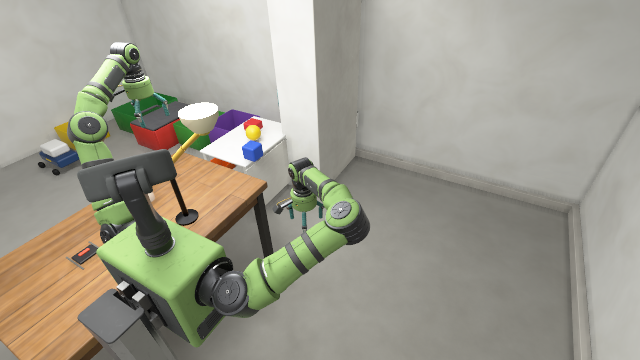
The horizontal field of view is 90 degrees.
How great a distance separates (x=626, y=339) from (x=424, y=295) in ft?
3.30

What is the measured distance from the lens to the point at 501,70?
250.2 centimetres

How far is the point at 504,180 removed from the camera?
2.97m

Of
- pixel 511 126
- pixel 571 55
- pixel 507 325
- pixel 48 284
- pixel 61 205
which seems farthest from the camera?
pixel 61 205

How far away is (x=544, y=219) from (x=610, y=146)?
0.72m

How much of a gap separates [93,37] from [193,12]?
145.2cm

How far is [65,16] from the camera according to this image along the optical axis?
3.78m

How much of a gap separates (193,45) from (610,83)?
4.11 metres

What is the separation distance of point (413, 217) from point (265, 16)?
2.45 metres

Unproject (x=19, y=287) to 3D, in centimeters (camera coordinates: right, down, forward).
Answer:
(-134.3, 48.0, 144.7)

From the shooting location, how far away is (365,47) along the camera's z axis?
293.9cm

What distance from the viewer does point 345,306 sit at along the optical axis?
2.17m

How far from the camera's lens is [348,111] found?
10.160 ft

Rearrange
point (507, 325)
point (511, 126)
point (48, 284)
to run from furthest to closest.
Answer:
1. point (511, 126)
2. point (507, 325)
3. point (48, 284)

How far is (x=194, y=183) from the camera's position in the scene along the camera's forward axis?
201.8 cm

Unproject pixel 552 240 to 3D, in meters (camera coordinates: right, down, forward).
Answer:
(1.841, 0.479, 2.565)

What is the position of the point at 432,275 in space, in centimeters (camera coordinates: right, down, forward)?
(81.4, 69.1, 234.3)

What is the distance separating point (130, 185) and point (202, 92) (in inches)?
163.19

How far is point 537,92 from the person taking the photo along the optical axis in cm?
246.2

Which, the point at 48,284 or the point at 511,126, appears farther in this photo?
the point at 511,126

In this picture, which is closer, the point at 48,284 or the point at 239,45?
the point at 48,284

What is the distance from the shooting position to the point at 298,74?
8.064 feet

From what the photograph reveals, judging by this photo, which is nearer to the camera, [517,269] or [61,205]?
[517,269]
